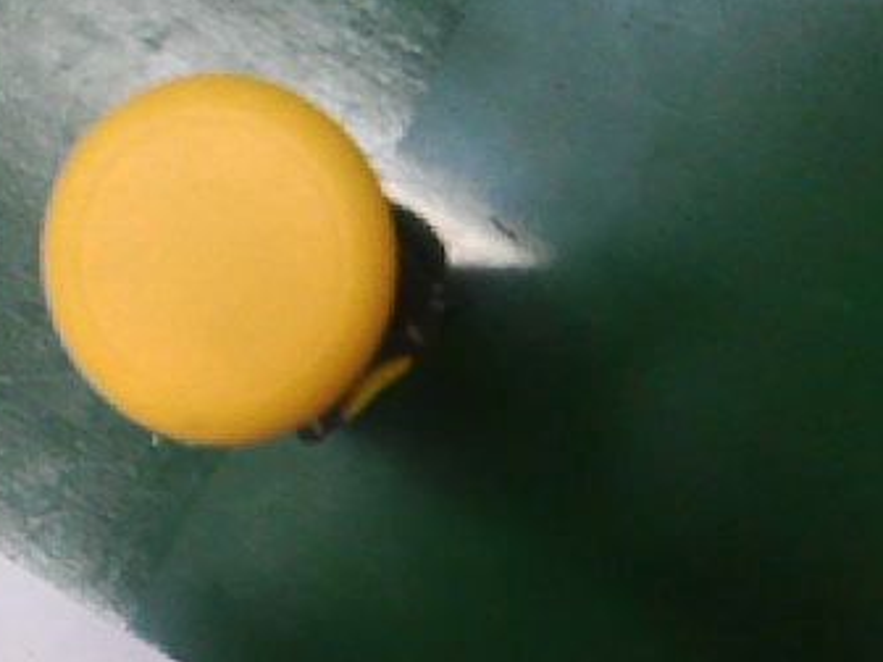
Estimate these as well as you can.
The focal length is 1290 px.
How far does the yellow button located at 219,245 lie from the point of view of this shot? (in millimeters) ~110 mm.
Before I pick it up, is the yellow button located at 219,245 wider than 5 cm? No.
